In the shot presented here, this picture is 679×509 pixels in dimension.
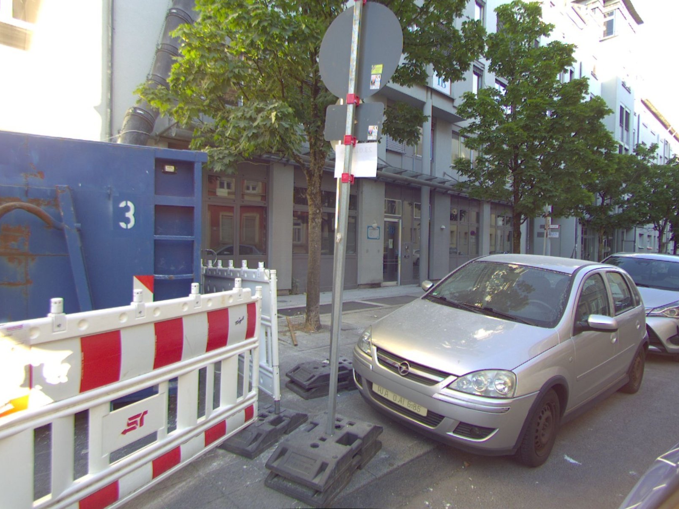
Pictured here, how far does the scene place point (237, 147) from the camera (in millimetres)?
5652

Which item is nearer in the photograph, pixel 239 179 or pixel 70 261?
pixel 70 261

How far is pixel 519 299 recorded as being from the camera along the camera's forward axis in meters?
3.81

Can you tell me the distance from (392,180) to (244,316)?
8095 millimetres

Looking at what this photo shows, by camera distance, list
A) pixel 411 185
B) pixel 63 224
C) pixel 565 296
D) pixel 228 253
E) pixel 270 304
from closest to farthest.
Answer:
pixel 63 224
pixel 565 296
pixel 270 304
pixel 228 253
pixel 411 185

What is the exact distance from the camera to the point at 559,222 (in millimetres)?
28440

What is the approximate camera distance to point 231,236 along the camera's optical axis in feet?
33.8

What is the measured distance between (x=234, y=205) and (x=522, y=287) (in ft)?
25.8

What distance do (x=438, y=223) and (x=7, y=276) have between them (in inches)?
581

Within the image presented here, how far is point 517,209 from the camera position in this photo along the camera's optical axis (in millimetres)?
10981

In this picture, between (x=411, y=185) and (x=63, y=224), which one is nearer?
(x=63, y=224)

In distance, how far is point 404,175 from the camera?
42.6 feet

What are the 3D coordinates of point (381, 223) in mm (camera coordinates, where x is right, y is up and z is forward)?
(1396, 991, 13970)

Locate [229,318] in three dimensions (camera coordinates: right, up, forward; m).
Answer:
(-2.00, -1.11, 7.62)

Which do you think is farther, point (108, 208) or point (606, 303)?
point (606, 303)

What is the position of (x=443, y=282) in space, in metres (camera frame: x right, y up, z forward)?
(1.09, -0.28, 4.43)

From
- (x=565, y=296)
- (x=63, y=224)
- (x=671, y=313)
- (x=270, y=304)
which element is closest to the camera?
(x=63, y=224)

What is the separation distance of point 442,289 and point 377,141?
208 centimetres

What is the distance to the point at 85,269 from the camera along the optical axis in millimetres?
2904

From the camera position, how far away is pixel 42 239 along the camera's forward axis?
291cm

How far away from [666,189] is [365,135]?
28579mm

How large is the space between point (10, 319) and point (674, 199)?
106 feet

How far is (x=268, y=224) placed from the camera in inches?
437
